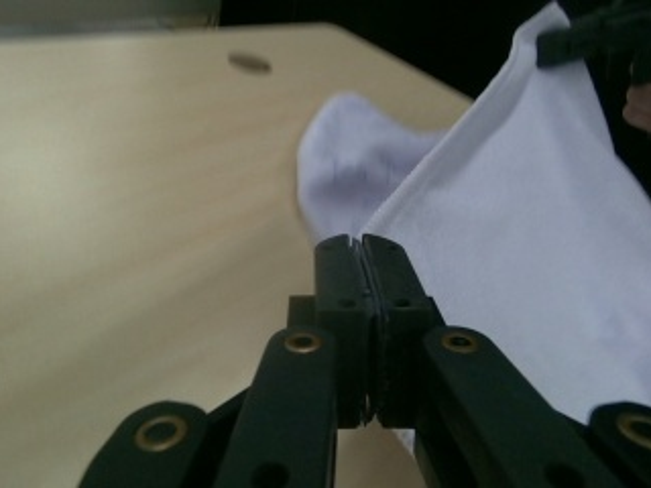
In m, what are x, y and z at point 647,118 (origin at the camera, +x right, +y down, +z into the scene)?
(0.255, -0.099, 0.354)

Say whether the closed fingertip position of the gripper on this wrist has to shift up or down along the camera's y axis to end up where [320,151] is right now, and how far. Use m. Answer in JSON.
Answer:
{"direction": "up", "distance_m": 0.083}

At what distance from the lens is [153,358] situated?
0.661 feet

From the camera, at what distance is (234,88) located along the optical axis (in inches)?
16.92

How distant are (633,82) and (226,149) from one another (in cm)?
30.4

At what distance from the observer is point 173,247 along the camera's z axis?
0.255 m

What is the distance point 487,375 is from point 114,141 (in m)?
0.317

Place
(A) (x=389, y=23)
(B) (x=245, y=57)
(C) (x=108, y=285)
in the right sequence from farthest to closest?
(A) (x=389, y=23)
(B) (x=245, y=57)
(C) (x=108, y=285)

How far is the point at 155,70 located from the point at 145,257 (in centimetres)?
24.6

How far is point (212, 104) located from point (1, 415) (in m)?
0.297

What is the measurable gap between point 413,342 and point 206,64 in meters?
0.448

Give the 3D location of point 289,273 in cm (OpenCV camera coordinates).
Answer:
(-2.2, 1.8, 26.8)

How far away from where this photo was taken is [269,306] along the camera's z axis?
9.63 inches

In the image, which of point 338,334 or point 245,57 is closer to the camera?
point 338,334

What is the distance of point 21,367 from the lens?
0.594 feet

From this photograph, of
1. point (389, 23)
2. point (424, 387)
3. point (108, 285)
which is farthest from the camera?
point (389, 23)

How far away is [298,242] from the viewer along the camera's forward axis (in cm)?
29.0

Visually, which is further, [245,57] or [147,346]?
[245,57]

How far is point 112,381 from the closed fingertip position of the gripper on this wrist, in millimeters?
135

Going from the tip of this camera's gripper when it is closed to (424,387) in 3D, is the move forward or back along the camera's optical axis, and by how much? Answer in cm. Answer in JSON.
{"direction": "back", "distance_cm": 4.1}

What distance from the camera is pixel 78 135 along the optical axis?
30.5cm

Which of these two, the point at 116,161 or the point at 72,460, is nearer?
the point at 72,460

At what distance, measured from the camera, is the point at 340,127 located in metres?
0.405

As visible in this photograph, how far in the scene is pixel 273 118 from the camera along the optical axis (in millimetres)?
406

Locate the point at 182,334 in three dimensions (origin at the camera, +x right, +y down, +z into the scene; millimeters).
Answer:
(-71, 45, 215)

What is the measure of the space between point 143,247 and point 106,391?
0.089m

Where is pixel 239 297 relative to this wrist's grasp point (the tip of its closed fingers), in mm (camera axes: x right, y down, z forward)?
(-54, 22, 129)
